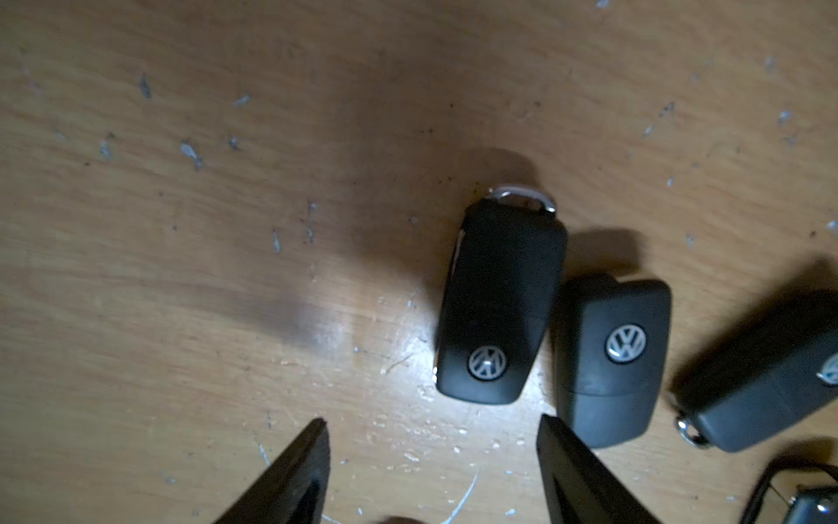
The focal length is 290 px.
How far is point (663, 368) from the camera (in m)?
0.10
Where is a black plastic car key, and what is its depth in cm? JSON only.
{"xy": [499, 299], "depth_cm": 8.8}
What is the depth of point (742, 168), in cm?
9.2
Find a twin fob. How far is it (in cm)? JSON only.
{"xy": [612, 358], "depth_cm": 9.6}
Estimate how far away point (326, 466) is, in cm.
9.6
